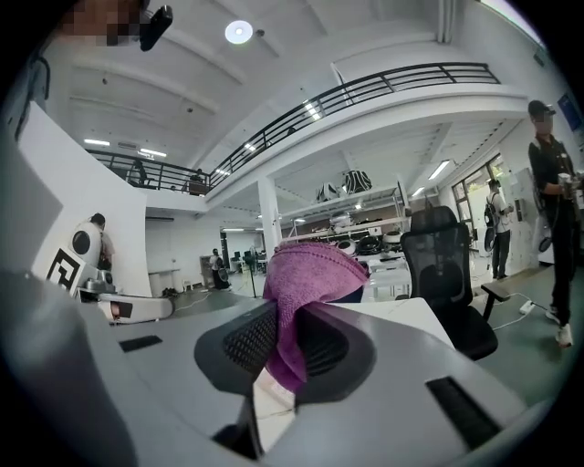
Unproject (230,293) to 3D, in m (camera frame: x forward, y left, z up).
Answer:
(3.534, 1.716, -1.755)

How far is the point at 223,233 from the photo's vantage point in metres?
5.42

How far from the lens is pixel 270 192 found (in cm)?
246.7

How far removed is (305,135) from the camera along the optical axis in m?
1.84

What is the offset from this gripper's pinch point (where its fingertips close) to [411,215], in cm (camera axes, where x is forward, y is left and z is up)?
(73.5, -92.3, 17.3)

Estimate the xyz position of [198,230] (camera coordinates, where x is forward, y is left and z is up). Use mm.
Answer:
(4509, 3395, 44)

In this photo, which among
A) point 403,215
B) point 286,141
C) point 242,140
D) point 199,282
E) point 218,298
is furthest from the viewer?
point 242,140

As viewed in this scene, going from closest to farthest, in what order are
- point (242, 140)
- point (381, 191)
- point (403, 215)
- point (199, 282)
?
1. point (403, 215)
2. point (381, 191)
3. point (199, 282)
4. point (242, 140)

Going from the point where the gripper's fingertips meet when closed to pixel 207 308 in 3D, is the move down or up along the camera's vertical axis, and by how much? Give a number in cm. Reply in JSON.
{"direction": "down", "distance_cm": 159.0}

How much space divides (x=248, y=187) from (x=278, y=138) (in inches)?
50.77

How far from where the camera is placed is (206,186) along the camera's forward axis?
397.7 cm

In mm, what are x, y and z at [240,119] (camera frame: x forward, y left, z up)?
(3248, 1483, 3313)

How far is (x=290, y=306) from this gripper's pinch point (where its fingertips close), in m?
0.02

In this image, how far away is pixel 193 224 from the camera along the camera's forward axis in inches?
172.08

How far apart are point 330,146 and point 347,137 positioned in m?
0.26

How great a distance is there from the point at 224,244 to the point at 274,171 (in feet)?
13.74

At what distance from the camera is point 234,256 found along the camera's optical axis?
5.56 m

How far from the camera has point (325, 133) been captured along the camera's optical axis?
5.737ft

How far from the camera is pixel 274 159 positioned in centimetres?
228.8

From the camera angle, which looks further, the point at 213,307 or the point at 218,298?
the point at 218,298

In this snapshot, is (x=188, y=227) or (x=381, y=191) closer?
(x=381, y=191)

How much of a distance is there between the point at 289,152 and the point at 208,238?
14.518 feet

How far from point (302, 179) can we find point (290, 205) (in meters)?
1.49

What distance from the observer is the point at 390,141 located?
1.88 meters

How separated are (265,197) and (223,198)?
152.0 cm

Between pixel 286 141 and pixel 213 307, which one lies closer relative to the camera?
pixel 286 141

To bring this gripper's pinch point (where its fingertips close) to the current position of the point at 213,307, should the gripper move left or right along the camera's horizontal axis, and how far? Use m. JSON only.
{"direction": "left", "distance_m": 1.653}
